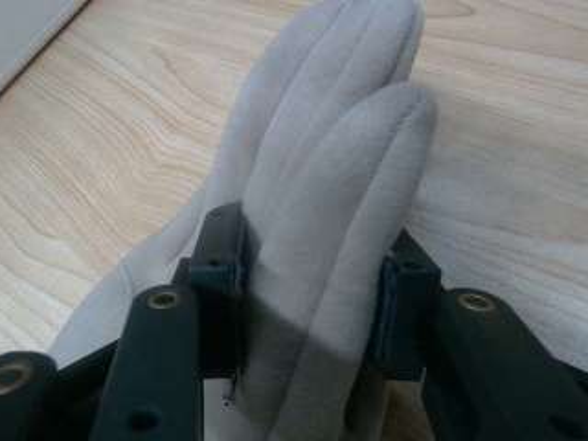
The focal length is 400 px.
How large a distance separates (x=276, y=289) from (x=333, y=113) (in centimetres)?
3.9

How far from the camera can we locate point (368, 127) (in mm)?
77

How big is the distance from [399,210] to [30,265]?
5.75 inches

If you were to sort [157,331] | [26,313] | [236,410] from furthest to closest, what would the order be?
1. [26,313]
2. [236,410]
3. [157,331]

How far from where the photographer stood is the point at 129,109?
6.88 inches

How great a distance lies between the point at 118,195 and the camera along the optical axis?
155 mm

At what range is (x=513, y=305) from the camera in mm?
108

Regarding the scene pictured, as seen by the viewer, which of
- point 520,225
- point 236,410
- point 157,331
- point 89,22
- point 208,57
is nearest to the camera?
point 157,331

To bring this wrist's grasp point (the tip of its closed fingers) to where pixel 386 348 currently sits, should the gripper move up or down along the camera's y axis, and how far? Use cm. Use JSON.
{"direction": "down", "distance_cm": 1.8}

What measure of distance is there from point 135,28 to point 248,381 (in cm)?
19.2

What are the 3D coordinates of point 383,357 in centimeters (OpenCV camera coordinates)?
(1.7, 2.7, 8.0)

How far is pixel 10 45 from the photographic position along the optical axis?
0.641 ft

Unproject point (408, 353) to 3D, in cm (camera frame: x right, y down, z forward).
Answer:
(2.2, 2.5, 7.8)

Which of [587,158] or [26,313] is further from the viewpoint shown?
[26,313]

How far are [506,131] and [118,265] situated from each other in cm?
13.2

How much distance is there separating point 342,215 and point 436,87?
0.086m

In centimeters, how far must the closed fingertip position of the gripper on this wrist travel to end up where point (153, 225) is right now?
5.9

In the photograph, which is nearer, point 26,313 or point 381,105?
point 381,105

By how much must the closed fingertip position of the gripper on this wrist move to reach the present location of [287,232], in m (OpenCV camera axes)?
(0.000, -0.004, -0.033)

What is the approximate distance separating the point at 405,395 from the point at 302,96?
0.231ft

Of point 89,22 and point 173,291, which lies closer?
point 173,291

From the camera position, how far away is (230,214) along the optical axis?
3.79 inches

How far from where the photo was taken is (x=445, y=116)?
0.445ft

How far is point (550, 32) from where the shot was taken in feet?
0.461

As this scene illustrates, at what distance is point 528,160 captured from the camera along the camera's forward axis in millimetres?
123

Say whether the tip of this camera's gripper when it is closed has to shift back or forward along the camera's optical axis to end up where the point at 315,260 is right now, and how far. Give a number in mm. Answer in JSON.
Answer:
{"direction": "back", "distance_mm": 34}

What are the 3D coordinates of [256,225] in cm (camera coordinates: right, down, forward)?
(-0.9, 0.1, 9.3)
